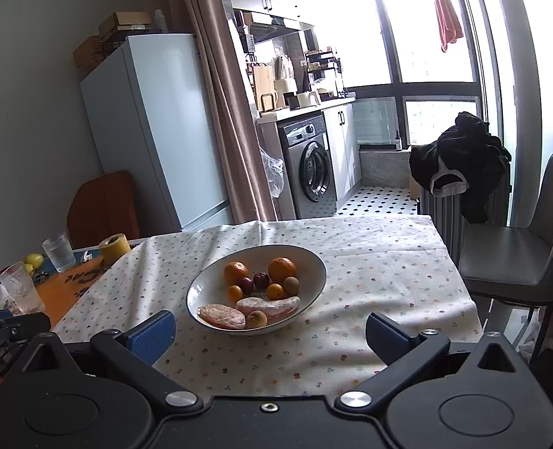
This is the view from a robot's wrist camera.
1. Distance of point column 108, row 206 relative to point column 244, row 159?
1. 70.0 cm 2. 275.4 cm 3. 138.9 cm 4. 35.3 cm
1. 70.0 cm
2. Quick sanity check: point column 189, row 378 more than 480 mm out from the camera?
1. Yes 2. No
2. No
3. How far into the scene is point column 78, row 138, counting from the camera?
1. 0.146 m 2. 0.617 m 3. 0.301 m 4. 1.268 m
4. 1.268 m
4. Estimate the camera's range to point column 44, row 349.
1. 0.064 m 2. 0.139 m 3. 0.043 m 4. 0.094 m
1. 0.064 m
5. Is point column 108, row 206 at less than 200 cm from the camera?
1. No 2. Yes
2. Yes
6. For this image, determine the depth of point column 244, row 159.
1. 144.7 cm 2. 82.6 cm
1. 144.7 cm
